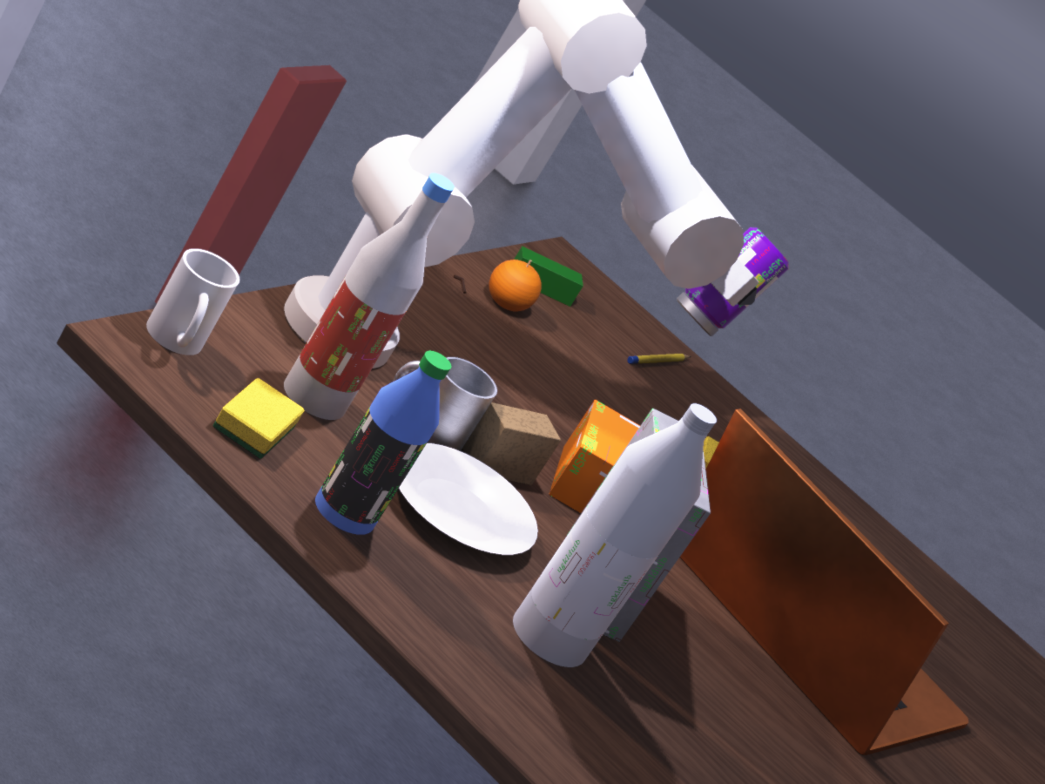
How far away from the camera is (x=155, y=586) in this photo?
151.76 inches

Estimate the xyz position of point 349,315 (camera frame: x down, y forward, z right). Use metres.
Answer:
(-0.082, 2.541, -0.186)

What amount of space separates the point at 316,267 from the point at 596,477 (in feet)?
7.940

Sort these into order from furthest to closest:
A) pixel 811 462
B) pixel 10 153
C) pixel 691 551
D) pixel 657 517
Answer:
pixel 10 153 → pixel 811 462 → pixel 691 551 → pixel 657 517

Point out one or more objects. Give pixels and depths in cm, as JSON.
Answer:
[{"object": "pen", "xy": [657, 358], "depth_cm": 315.3}, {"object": "sponge", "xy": [259, 418], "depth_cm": 248.0}]

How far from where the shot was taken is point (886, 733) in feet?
8.722

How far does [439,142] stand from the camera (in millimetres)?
2636

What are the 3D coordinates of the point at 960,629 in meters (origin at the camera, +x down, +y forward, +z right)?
(0.300, 2.992, 0.554)

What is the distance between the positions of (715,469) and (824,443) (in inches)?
118.55

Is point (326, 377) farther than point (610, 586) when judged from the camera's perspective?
Yes

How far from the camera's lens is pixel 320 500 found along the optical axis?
2449 millimetres

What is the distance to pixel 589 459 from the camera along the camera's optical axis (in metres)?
2.697

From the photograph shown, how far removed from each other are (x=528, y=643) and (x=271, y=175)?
2186 mm

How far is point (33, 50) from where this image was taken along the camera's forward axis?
5.174 metres

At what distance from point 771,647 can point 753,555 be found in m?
0.108

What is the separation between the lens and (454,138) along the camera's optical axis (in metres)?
2.629

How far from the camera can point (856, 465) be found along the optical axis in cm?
564.9

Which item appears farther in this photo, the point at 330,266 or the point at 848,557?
the point at 330,266
